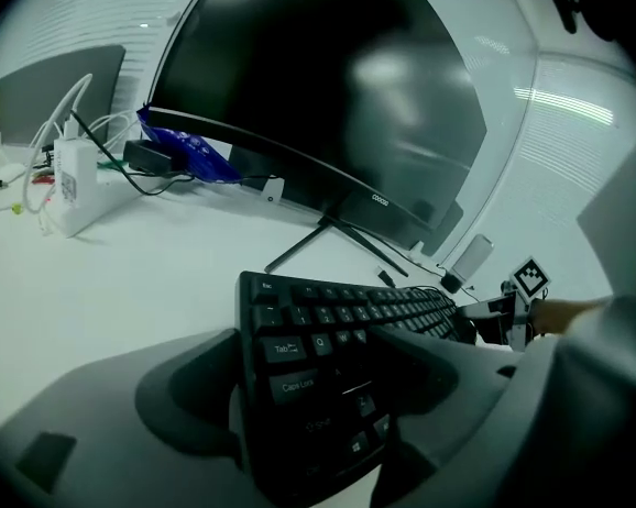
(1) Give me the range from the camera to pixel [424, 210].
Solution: Looks like 33.5 centimeters.
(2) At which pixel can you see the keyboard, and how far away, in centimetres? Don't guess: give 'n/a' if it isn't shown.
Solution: [326, 342], 10.1 centimeters
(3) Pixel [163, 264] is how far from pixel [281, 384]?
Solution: ~14.4 centimeters
